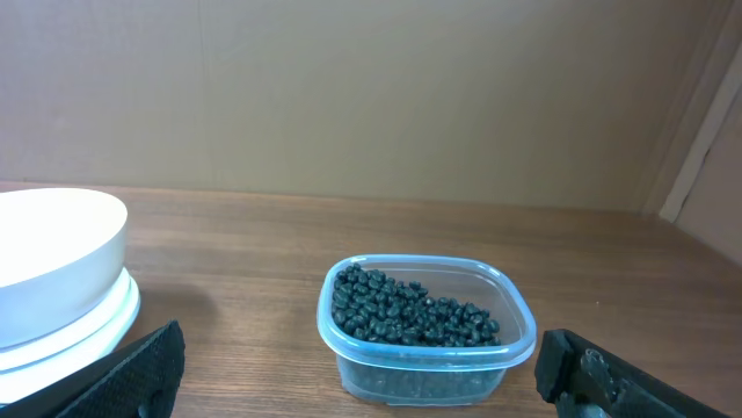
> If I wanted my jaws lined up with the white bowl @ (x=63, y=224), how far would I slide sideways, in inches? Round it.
left by 12in
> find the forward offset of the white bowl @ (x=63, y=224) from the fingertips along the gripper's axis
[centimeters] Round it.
24cm
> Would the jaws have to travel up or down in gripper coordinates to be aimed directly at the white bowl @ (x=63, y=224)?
down
